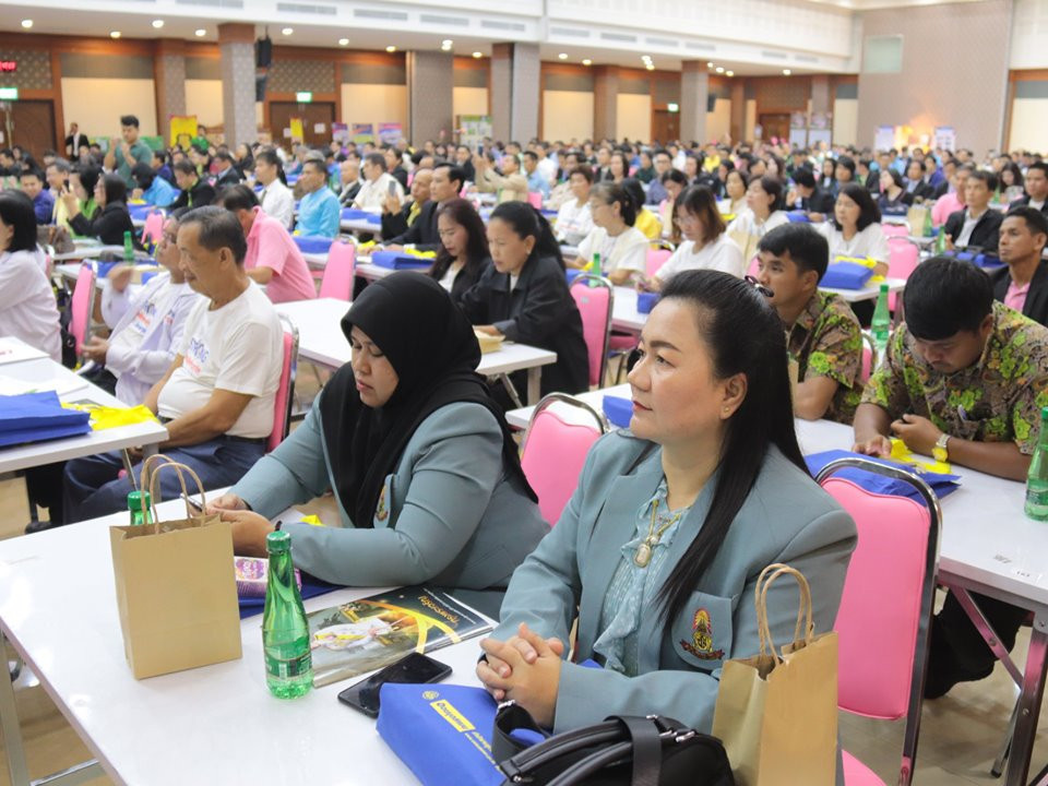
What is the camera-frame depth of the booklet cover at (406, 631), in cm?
174.6
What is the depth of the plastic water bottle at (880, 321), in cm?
431.6
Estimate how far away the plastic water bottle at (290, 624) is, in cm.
150.9
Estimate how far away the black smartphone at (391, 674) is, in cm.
156.7
